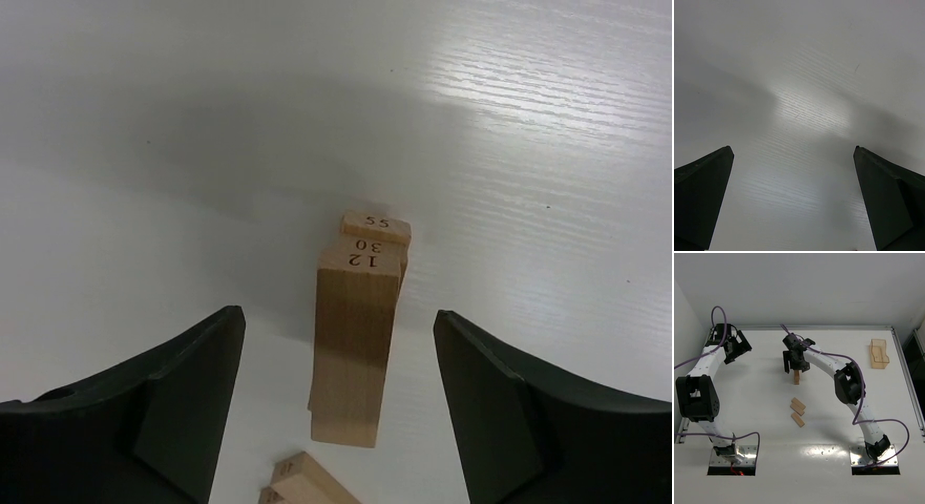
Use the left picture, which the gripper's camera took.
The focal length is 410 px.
the tower at column 357, row 336 how wide
[inches]
Answer:
1.0
Give me a length estimate for the tower at column 357, row 336. [inches]
Answer:
3.4
